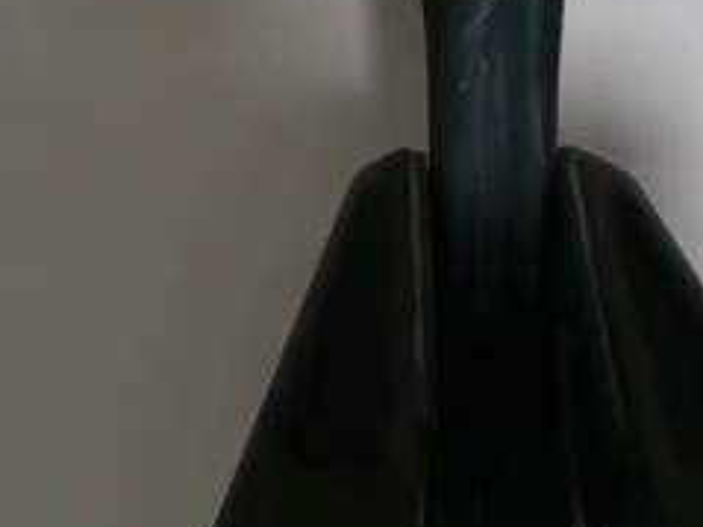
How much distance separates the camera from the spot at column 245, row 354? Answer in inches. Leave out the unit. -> 6.0
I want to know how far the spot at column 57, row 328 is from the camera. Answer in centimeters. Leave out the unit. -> 15.4
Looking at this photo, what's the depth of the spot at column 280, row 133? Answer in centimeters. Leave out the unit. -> 15.1
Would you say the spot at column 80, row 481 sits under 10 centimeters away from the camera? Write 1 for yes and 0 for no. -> 0
